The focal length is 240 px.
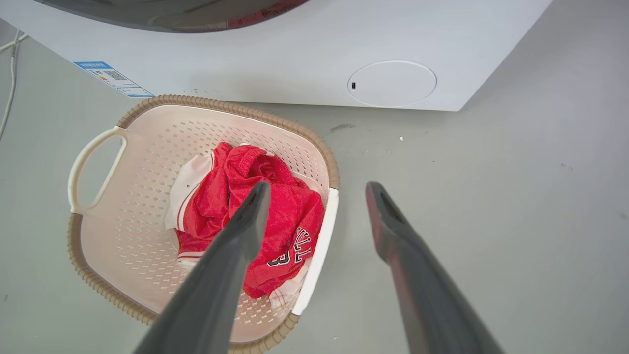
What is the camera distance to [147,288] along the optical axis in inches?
11.36

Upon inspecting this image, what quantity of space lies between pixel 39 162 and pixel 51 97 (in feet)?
0.618

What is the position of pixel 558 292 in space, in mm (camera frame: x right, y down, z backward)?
(360, 174, -336)

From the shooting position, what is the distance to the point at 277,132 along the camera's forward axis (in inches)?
12.73

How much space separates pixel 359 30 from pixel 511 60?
0.384 meters

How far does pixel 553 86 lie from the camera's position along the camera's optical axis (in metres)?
0.427

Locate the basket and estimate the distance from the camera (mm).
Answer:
(147, 142), 370 mm

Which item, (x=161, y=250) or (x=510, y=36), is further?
(x=161, y=250)

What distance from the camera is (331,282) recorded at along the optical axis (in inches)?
15.21

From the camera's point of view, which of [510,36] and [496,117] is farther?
[496,117]

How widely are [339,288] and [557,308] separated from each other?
1.040 feet

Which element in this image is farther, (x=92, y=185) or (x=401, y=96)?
(x=92, y=185)

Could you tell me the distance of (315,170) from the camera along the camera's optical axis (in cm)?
33.0

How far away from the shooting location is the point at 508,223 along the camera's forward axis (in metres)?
0.373

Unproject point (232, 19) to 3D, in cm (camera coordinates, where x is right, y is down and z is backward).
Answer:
(-7.3, -14.0, -21.9)

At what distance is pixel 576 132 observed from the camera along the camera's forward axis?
0.398m

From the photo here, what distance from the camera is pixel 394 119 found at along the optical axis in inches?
17.67

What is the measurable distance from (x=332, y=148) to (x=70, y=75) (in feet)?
2.434
